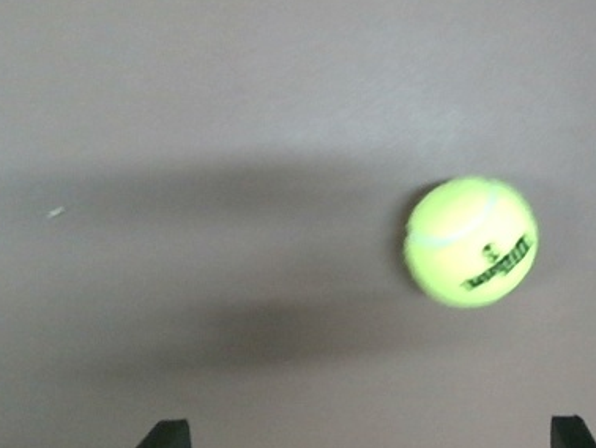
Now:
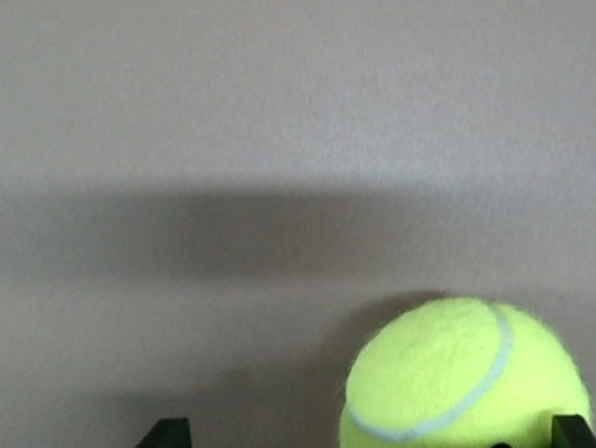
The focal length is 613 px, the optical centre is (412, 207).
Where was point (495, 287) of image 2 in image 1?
[486, 168]
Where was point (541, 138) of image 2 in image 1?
[508, 82]
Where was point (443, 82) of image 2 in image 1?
[451, 53]
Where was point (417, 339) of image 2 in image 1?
[448, 190]
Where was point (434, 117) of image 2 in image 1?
[447, 73]
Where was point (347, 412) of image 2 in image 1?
[414, 230]
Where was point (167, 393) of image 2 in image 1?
[308, 236]
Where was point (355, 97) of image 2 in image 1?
[402, 63]
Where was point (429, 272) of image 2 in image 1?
[448, 161]
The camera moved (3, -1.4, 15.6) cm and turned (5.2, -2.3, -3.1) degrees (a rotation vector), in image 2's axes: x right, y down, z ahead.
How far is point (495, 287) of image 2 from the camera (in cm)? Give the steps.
In image 1: (486, 168)
Lens distortion: small
With the camera's turn undone = (486, 168) rotated by (-5.2, 2.3, 3.1) degrees = (511, 228)
Disparity in y = 228 - 287 = -59 px
Pixels from centre = 228 - 207 = 21 px
Depth = (focal length · move down - pixels from centre · move ahead) / disparity = (613 · (-1.4) - 21 · 15.6) / (-59) = (-858.2 - 327.6) / (-59) = -1185.8 / (-59) = 20.1 cm
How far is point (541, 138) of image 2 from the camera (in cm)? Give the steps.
In image 1: (508, 82)
Lens distortion: small
With the camera's turn undone = (508, 82) rotated by (-5.2, 2.3, 3.1) degrees = (537, 144)
Disparity in y = 144 - 138 = 6 px, too small to triangulate
Depth ≈ 20.3 cm
